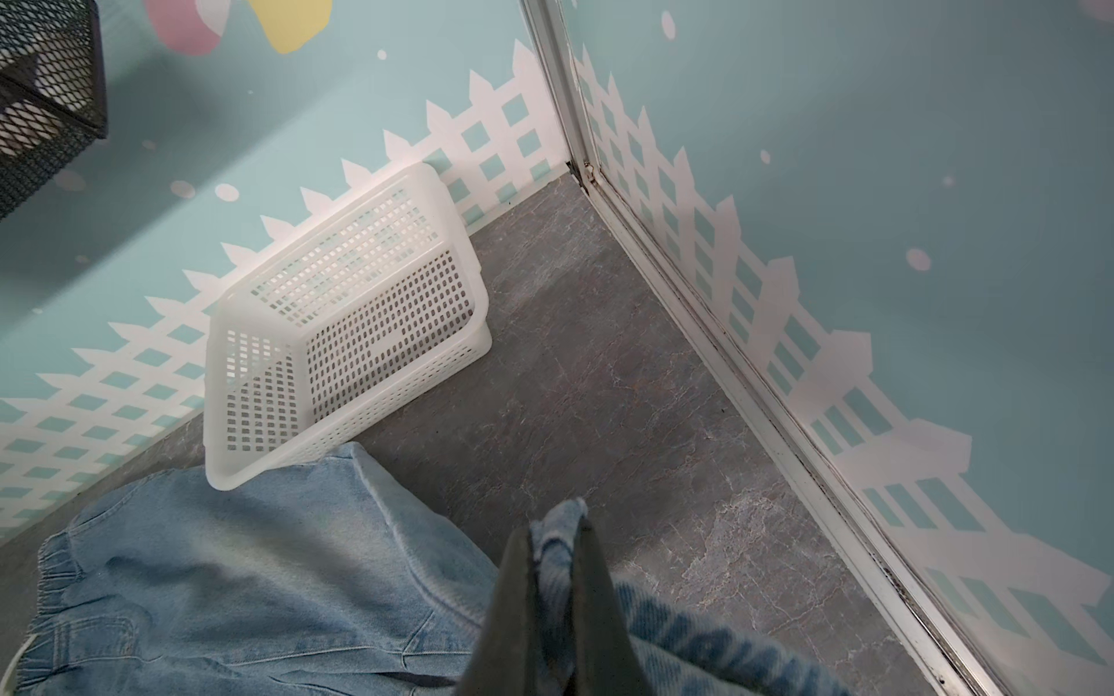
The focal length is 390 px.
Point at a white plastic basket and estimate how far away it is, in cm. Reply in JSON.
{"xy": [354, 320], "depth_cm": 57.4}
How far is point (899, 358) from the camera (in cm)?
20.6
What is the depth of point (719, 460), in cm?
36.5
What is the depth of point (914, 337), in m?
0.19
